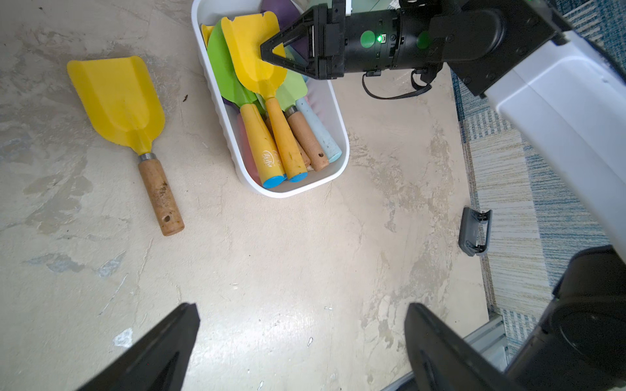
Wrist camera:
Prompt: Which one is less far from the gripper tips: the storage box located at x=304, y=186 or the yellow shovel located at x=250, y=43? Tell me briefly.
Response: I'd say the storage box.

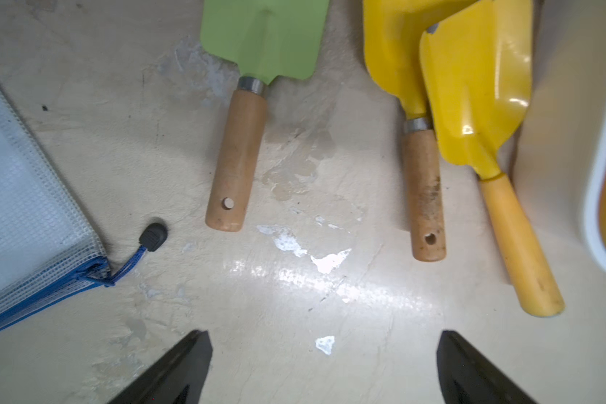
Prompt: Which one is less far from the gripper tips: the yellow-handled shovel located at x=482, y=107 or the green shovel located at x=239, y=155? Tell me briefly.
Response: I'd say the green shovel.

